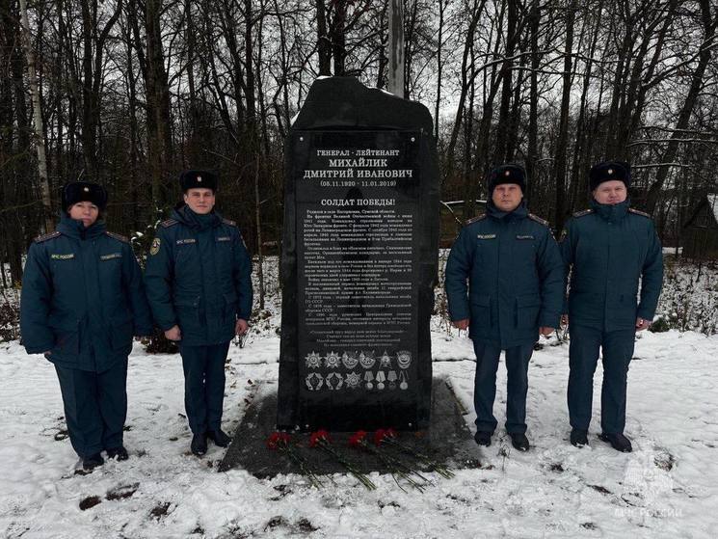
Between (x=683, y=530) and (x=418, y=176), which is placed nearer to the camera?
(x=683, y=530)

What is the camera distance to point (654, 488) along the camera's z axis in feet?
9.74

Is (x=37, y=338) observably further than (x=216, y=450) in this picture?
No

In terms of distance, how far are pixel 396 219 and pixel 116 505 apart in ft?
8.66

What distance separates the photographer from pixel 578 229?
133 inches

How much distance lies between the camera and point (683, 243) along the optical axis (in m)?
20.9

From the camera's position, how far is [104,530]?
2608 mm

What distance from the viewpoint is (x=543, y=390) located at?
4670 millimetres

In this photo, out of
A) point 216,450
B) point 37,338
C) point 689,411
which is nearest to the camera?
point 37,338

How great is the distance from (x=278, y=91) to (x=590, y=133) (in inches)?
444

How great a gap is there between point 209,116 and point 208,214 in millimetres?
13606

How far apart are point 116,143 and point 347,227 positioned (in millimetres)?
12170

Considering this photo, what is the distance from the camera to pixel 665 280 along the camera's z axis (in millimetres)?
14478

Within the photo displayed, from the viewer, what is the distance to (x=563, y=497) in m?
2.86

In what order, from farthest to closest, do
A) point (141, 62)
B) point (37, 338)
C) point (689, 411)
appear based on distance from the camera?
point (141, 62)
point (689, 411)
point (37, 338)

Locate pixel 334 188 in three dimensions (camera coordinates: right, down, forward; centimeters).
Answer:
(-18, -61, 345)

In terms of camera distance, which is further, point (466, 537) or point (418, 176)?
point (418, 176)

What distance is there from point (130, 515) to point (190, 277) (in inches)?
59.7

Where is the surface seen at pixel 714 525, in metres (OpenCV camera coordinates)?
(2.01, 1.45, 2.60)

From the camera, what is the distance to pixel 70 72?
12.3 meters

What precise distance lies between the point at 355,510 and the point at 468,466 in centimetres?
90

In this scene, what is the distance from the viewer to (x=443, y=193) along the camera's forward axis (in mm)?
13471

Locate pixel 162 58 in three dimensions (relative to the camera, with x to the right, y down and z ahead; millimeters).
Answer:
(-3575, -3839, 8356)
